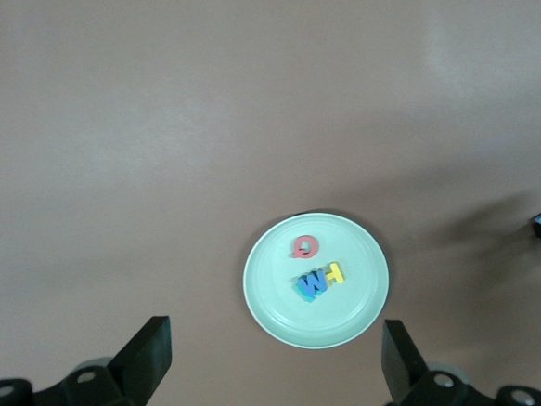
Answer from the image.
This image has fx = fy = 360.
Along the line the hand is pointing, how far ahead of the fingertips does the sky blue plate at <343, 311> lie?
~35.1 centimetres.

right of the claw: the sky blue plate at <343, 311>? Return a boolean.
True

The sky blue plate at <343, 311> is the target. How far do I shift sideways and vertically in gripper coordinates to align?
7.4 centimetres right and 12.9 centimetres down.

